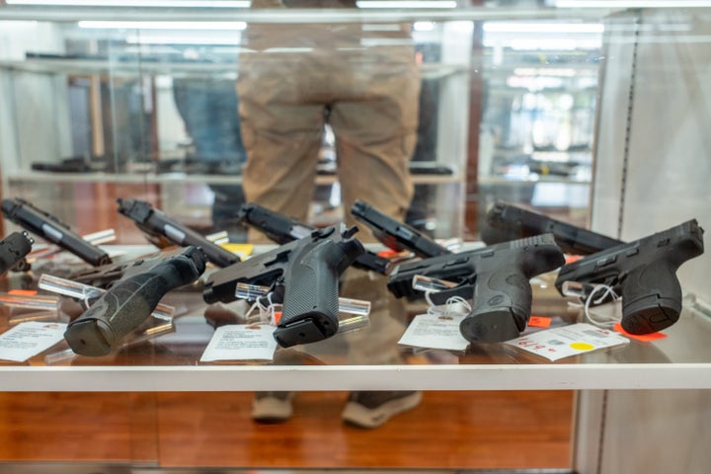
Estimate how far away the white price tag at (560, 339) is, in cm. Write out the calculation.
Edge pixels: (506, 343), (629, 339)
Physical size ≈ 14.0 cm
Apparent size = sqrt((629 - 506)^2 + (343 - 339)^2) = 123 px
Focal length ≈ 590 px
Distance = focal length * physical size / apparent size = 590 * 14.0 / 123 = 67.2 cm
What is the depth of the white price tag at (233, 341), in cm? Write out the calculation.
Edge pixels: (206, 346), (277, 344)
Physical size ≈ 8.0 cm
Apparent size = sqrt((277 - 206)^2 + (346 - 344)^2) = 71 px
Distance = focal length * physical size / apparent size = 590 * 8.0 / 71 = 66.5 cm
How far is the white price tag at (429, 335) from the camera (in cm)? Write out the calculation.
Edge pixels: (400, 337), (469, 343)
Physical size ≈ 8.2 cm
Apparent size = sqrt((469 - 400)^2 + (343 - 337)^2) = 69 px
Distance = focal length * physical size / apparent size = 590 * 8.2 / 69 = 70.1 cm
